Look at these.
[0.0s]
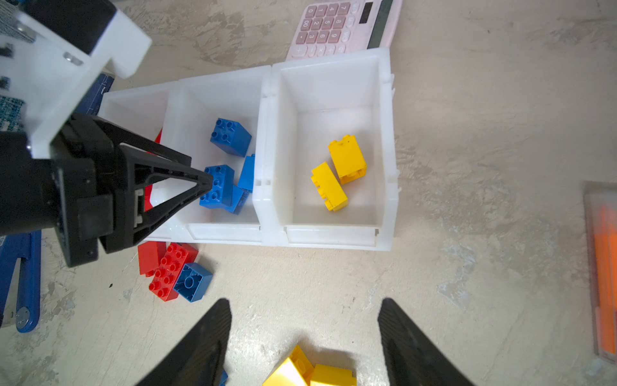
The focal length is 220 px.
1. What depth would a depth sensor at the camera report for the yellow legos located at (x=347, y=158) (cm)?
24.0
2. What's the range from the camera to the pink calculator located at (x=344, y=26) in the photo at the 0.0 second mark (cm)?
29.2
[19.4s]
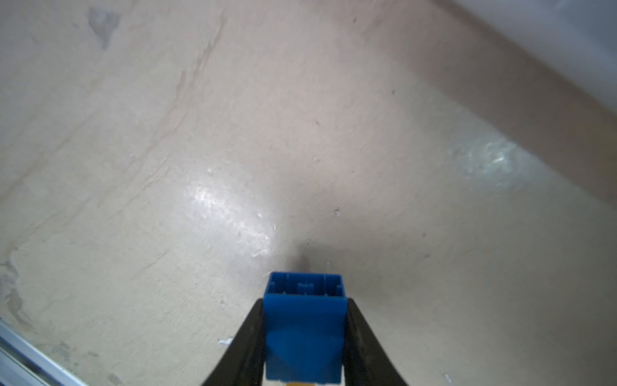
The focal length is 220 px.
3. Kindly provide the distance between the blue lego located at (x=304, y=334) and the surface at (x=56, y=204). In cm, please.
15.1
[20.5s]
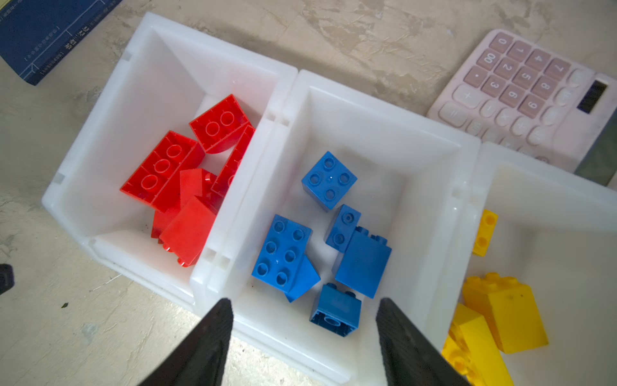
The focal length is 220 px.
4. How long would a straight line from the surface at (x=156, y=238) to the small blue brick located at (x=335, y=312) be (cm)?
17.4
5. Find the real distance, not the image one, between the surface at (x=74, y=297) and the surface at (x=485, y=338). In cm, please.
35.3
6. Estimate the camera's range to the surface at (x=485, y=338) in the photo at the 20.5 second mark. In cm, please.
15.5
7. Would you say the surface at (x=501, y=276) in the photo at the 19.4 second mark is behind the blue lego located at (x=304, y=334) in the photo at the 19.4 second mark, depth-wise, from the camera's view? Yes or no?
yes
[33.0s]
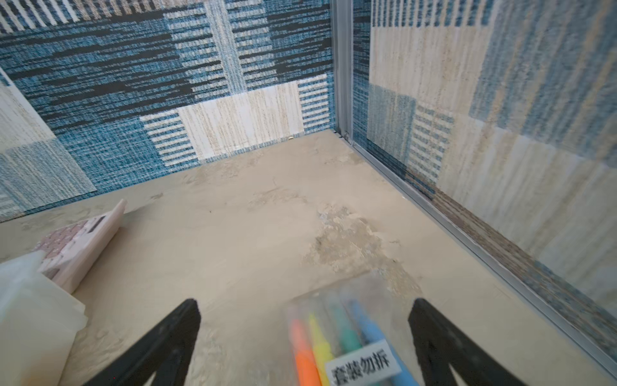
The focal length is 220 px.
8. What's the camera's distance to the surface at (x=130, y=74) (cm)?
38.2
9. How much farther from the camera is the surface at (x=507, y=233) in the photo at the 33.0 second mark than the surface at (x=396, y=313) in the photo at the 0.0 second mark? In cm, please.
16.9
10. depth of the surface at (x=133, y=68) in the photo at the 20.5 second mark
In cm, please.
15.3
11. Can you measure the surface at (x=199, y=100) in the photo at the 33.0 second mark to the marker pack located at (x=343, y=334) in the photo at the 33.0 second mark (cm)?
44.8
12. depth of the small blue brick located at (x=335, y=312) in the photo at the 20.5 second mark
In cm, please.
15.9
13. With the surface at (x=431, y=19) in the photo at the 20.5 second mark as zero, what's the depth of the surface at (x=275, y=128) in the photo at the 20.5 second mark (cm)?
-9.5
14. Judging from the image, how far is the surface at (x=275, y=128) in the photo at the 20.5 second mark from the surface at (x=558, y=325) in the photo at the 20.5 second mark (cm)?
23.8
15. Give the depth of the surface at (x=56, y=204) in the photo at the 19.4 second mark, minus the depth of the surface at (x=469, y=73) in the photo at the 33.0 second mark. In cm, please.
-11.9
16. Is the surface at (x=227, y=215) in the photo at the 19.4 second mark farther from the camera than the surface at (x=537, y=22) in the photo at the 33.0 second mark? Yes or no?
no
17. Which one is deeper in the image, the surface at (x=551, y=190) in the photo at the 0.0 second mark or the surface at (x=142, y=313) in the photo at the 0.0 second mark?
surface at (x=142, y=313) in the photo at the 0.0 second mark
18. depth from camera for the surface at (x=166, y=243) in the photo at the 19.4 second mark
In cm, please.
12.1
